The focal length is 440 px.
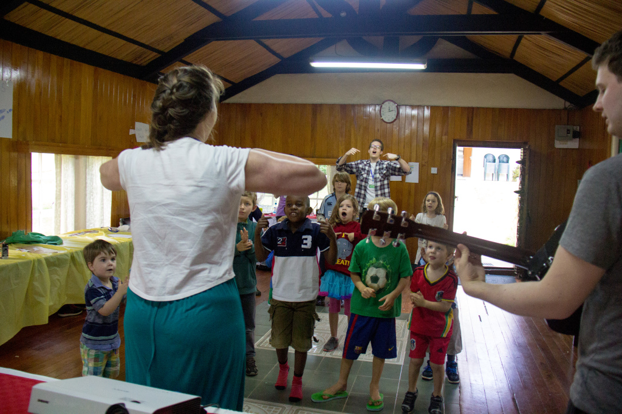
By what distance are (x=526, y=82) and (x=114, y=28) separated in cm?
654

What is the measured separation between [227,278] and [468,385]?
2.77 metres

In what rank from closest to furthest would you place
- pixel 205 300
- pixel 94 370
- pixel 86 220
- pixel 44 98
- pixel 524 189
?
pixel 205 300
pixel 94 370
pixel 44 98
pixel 86 220
pixel 524 189

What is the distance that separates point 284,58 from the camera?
840cm

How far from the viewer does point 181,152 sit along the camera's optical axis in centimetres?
105

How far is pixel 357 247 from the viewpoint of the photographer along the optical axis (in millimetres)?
2945

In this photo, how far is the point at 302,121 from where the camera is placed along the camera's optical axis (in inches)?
331

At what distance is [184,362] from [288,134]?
763cm

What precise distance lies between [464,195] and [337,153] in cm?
785

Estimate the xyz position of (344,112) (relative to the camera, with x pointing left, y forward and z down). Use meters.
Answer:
(-0.63, 8.27, -1.76)

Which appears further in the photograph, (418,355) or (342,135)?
(342,135)

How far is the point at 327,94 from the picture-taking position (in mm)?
8352

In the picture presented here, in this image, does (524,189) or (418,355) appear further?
(524,189)

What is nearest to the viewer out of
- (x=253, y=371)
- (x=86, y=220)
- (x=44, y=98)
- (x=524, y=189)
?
(x=253, y=371)

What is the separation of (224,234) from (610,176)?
2.66 ft

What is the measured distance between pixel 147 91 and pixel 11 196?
2.79 metres

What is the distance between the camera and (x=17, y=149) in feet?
15.3

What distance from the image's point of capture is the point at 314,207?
8531mm

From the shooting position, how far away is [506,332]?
4461mm

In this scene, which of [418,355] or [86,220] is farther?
[86,220]

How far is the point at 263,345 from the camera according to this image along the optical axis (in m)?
3.81

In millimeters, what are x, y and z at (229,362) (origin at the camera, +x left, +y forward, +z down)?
(200, 1092, 384)

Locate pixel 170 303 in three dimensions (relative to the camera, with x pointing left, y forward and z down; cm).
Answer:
(33, 104, 23)
